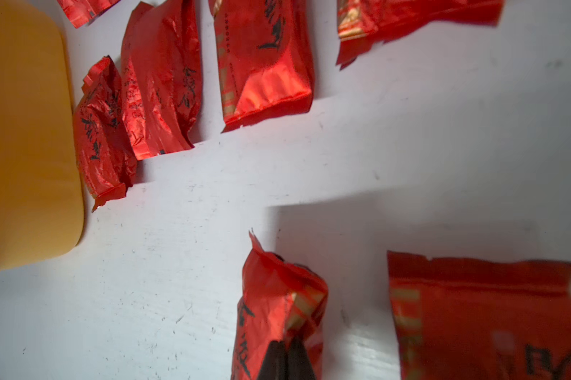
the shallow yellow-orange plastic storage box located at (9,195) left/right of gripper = left
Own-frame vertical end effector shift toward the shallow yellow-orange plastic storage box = up
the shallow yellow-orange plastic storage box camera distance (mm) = 178
